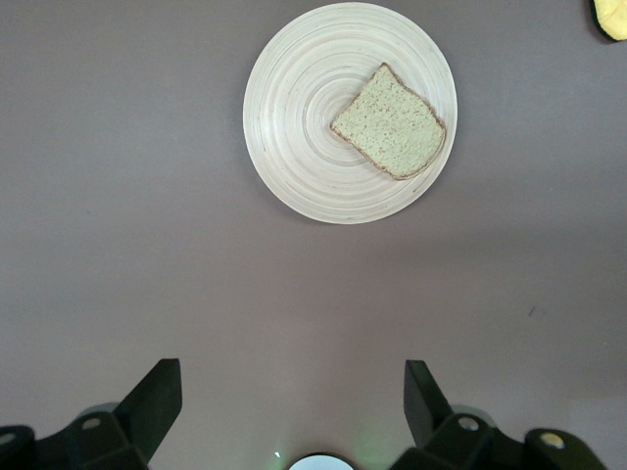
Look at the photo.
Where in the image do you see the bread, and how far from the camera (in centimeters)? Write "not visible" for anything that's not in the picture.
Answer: column 390, row 123, 53.5 centimeters
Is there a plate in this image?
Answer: Yes
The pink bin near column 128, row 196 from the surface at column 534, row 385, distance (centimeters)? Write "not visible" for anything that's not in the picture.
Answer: not visible
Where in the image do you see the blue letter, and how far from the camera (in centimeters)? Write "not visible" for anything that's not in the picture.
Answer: not visible
